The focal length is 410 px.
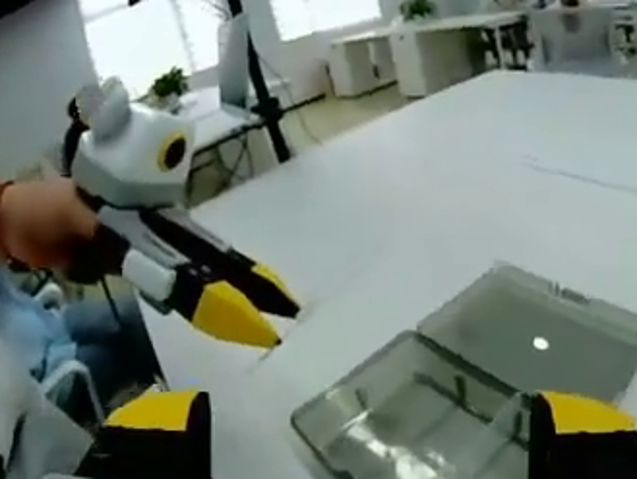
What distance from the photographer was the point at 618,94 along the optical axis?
28.40 inches

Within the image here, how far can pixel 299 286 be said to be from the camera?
0.483 metres

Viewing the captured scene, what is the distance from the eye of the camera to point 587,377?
228 millimetres

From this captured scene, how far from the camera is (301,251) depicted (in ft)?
1.815

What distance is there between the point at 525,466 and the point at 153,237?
0.276m

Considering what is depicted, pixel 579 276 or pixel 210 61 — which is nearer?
pixel 579 276

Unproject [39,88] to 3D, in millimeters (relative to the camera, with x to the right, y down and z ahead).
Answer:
(-3438, -1715, 3870)

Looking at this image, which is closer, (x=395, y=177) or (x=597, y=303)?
(x=597, y=303)

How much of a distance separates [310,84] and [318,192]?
5011mm

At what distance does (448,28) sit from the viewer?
3.241 m

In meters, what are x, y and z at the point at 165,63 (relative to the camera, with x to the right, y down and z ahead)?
(-1.935, -2.105, 4.462)

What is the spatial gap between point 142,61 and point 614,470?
5.299 meters

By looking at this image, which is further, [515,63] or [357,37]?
[357,37]

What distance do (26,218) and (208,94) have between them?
3.183 m

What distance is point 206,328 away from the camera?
0.221m

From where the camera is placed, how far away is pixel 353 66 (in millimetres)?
4748

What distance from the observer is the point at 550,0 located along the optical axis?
8.712 ft

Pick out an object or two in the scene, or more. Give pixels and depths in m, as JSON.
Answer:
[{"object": "box", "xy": [467, 419], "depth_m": 0.265}]
